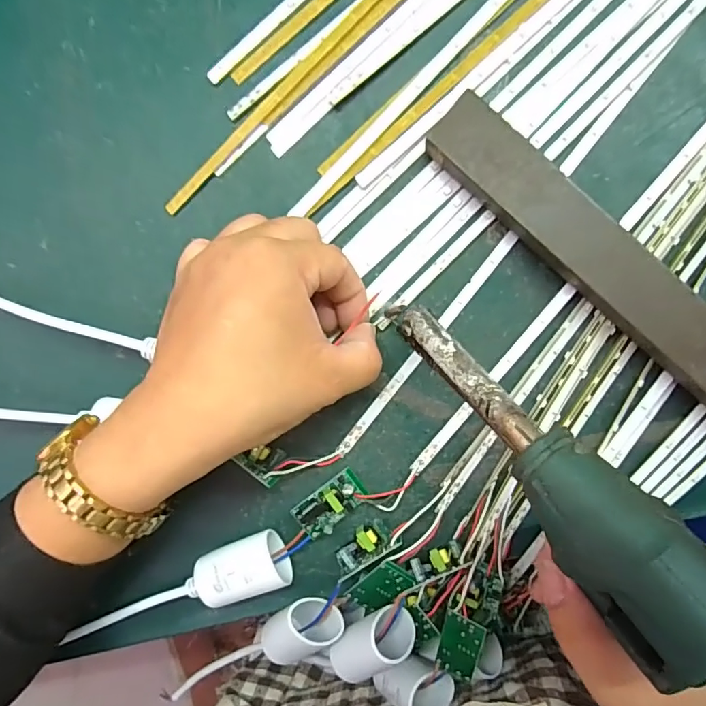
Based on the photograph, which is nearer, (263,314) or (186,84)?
(263,314)

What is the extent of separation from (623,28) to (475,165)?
0.307 ft

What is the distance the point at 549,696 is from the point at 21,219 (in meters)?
0.353

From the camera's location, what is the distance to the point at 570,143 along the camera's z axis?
0.248 m

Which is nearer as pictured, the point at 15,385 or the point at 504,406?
the point at 504,406

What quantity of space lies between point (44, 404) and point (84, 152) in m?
0.130

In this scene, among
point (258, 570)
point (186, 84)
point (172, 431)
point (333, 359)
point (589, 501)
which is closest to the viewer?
point (589, 501)

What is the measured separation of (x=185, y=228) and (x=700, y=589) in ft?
0.867

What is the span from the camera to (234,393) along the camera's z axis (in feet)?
0.608

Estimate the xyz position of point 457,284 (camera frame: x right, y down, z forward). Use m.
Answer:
(0.053, -0.032, 0.253)

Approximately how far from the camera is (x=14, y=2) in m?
0.278

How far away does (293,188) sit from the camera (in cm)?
26.3

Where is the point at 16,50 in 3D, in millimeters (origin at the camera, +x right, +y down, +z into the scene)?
(-162, -143, 277)

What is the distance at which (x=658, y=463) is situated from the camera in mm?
236

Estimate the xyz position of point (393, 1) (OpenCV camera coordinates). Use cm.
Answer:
(2.1, -15.9, 25.6)

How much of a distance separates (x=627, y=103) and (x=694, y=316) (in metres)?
0.106

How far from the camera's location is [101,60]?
0.895 ft

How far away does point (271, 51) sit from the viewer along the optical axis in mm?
263

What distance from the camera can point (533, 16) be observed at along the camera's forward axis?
0.823 ft

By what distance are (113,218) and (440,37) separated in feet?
0.592

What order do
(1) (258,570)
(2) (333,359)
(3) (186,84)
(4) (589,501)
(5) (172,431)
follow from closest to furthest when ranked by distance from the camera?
(4) (589,501), (5) (172,431), (2) (333,359), (1) (258,570), (3) (186,84)

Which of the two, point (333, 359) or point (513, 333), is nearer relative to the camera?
point (333, 359)

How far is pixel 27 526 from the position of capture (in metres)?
0.195
